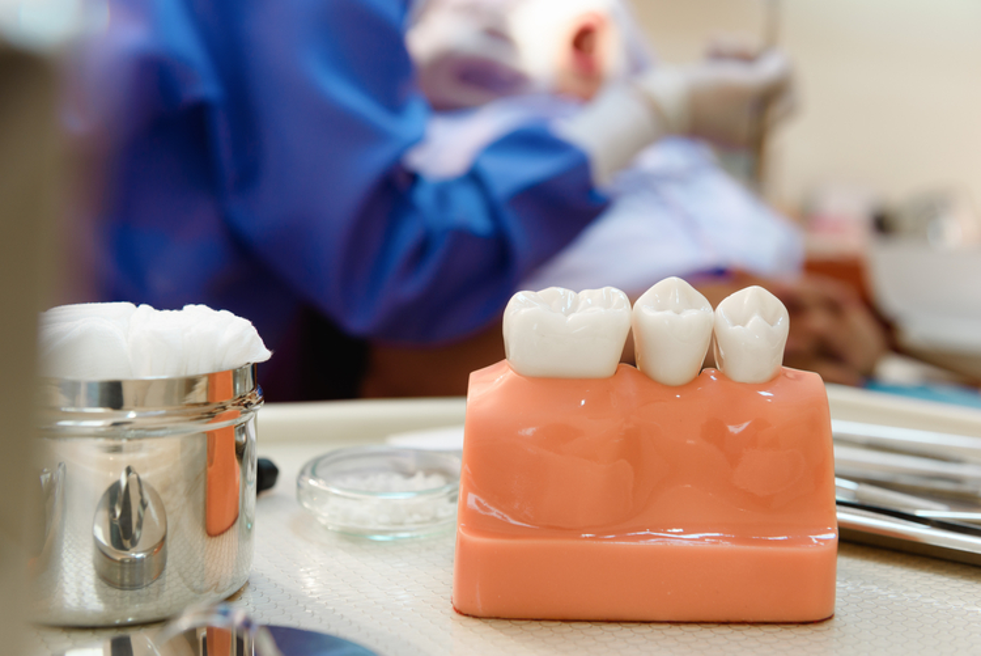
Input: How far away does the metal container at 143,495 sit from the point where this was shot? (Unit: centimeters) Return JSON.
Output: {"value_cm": 31}
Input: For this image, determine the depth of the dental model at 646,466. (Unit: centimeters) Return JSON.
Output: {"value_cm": 34}
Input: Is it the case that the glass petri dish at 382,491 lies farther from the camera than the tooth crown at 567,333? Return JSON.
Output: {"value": true}
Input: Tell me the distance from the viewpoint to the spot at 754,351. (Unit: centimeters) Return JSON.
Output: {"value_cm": 34}
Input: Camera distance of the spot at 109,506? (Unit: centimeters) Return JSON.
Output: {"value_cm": 31}
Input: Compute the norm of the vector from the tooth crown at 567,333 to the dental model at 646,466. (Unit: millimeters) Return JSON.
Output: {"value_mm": 51}
